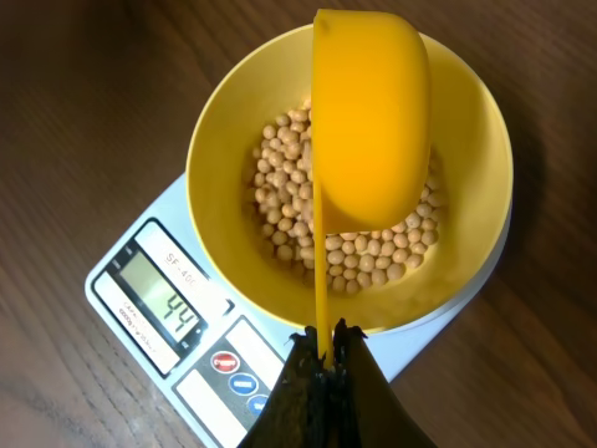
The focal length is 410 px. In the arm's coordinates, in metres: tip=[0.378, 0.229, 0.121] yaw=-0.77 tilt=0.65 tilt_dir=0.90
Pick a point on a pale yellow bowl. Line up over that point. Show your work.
Pale yellow bowl: at (228, 137)
Going straight down, the gripper lands at: (335, 337)
Gap right in the picture ~ -0.043 m
Gap up in the picture ~ 0.084 m
Picture right, in the arm's axes = (cos(yaw), sin(yaw)) = (cos(-0.77), sin(-0.77)) = (0.718, -0.696)
Picture up, in the arm's axes = (-sin(yaw), cos(yaw)) = (0.696, 0.718)
Move = gap right * picture right + gap up * picture up = -0.043 * (0.718, -0.696) + 0.084 * (0.696, 0.718) = (0.028, 0.090) m
New position = tip + move = (0.378, 0.229) + (0.028, 0.090) = (0.406, 0.319) m
Distance to move = sqrt(0.028**2 + 0.090**2) = 0.094 m
Lined up before the move (within 0.02 m)? 0.094 >= 0.02, so no
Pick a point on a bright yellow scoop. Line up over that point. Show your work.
Bright yellow scoop: at (372, 118)
Going straight down, the gripper lands at: (335, 337)
Gap right in the picture ~ 0.014 m
Gap up in the picture ~ 0.062 m
Picture right, in the arm's axes = (cos(yaw), sin(yaw)) = (cos(-0.77), sin(-0.77)) = (0.718, -0.696)
Picture up, in the arm's axes = (-sin(yaw), cos(yaw)) = (0.696, 0.718)
Move = gap right * picture right + gap up * picture up = 0.014 * (0.718, -0.696) + 0.062 * (0.696, 0.718) = (0.053, 0.035) m
New position = tip + move = (0.378, 0.229) + (0.053, 0.035) = (0.431, 0.264) m
Distance to move = sqrt(0.053**2 + 0.035**2) = 0.064 m
Lined up before the move (within 0.02 m)? 0.064 >= 0.02, so no
